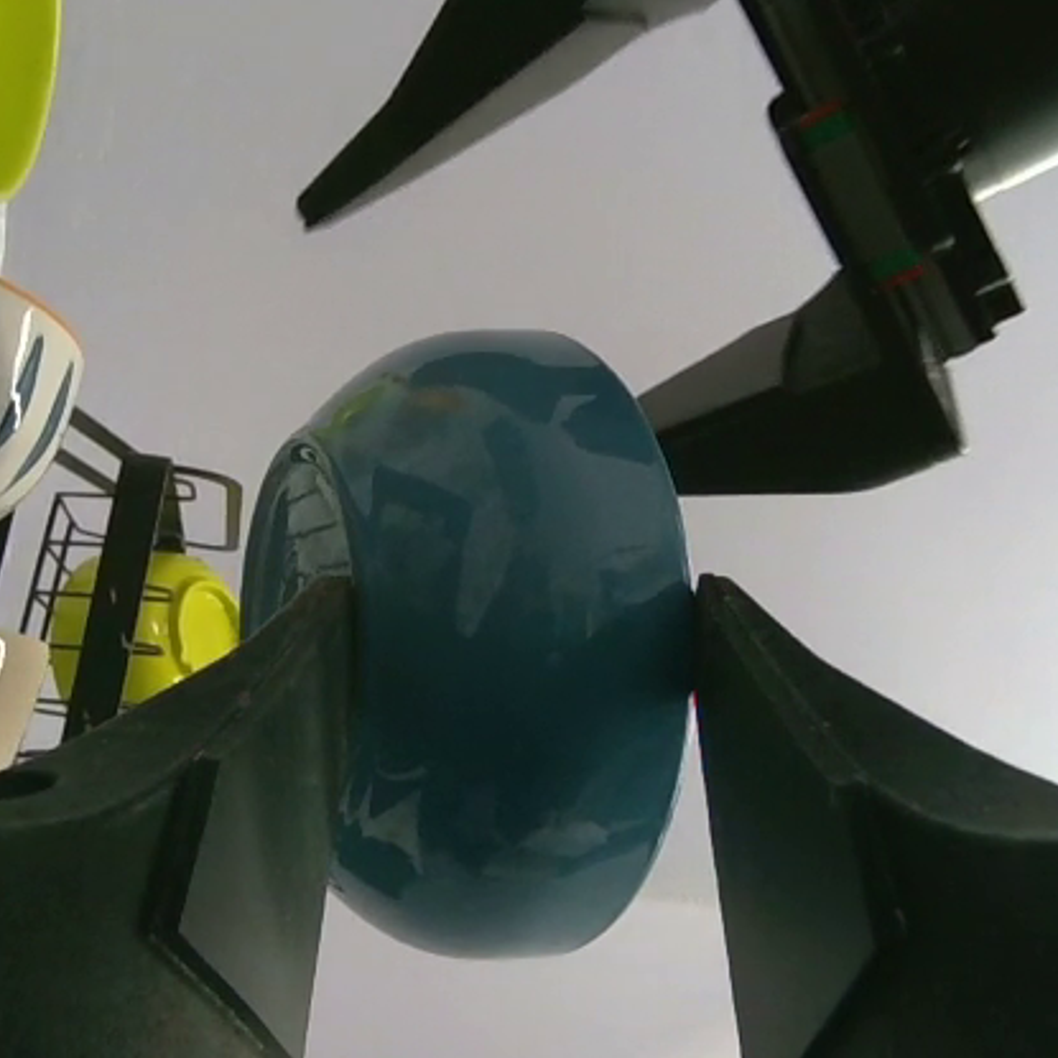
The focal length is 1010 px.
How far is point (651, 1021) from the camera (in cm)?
81.4
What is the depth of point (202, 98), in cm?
60.2
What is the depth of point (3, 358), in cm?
20.3
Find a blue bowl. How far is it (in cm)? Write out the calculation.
Location: (488, 490)
Opposite edges: (467, 335), (467, 957)
Size in pixels = 957 - 335 = 622 px
True size ~ 9.5 cm
Distance = focal length * true size / size in pixels = 1010 * 9.5 / 622 = 15.4 cm
